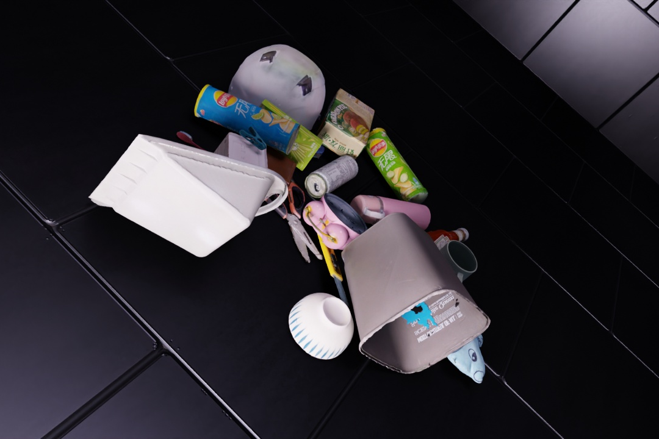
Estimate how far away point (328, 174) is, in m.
1.226
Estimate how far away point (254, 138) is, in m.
1.010
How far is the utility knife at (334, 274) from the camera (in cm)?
107.6
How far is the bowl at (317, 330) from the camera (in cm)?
96.7
